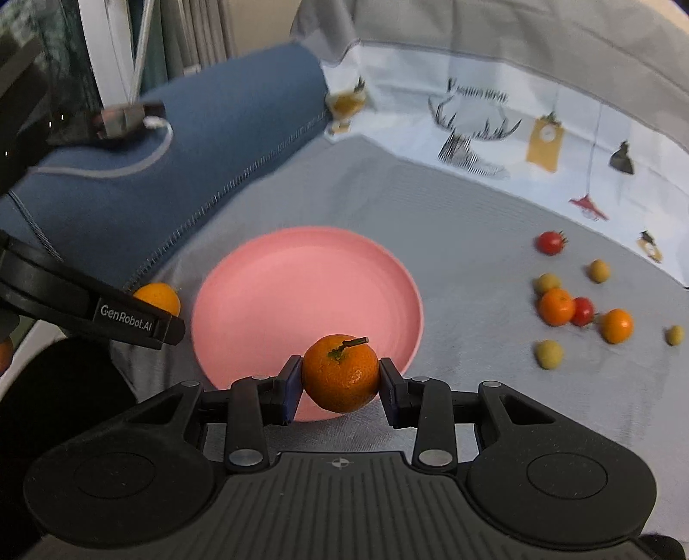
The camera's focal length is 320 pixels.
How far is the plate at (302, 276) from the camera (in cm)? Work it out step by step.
Real span ≈ 20.0 cm
Edges: (192, 314), (418, 294)
Span in pixels = √((418 - 192)² + (314 - 294)²) = 227 px
Distance from the camera = focal length × real span / span in pixels = 320 × 20.0 / 227 = 28.2 cm
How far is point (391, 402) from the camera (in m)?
0.100
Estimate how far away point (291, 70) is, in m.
0.435
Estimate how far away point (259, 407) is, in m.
0.080
